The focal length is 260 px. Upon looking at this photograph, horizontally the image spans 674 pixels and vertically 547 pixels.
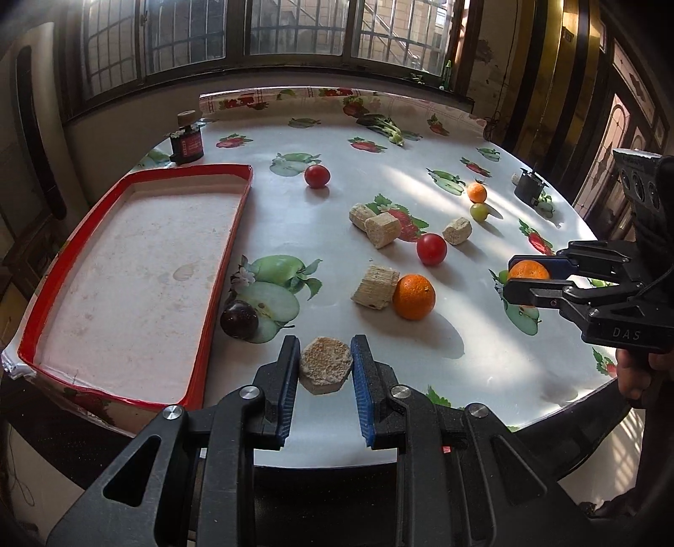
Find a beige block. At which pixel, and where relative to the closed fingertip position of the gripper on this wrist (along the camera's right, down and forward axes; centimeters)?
(325, 364), offset (0.1, 0.4, -2.1)

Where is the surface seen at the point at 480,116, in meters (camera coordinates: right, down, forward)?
(0.971, -0.989, 1.167)

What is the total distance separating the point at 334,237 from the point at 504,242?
0.246m

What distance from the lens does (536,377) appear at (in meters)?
0.169

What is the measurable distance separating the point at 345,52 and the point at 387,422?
1.615 m

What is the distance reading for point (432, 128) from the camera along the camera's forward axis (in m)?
0.648

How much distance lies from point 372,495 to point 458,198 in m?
0.406

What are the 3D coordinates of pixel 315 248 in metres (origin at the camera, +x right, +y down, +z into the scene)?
(-0.009, -0.028, 0.255)

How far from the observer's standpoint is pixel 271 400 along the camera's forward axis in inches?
2.94

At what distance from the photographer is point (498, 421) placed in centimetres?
5.6

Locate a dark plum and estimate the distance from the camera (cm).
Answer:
(239, 320), 17.1 cm

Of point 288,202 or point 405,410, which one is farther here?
point 288,202

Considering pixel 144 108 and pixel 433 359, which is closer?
pixel 433 359

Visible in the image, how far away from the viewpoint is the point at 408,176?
393 millimetres

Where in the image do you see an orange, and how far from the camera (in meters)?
(414, 296), 0.188 meters

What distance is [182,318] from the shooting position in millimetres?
185

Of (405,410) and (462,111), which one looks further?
(462,111)

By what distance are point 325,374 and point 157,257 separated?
0.705ft

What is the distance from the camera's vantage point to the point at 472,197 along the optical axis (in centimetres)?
35.9

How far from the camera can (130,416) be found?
4.63 inches

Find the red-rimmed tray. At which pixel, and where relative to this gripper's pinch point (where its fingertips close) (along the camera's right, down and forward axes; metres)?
(127, 277), offset (-0.195, -0.033, 0.073)
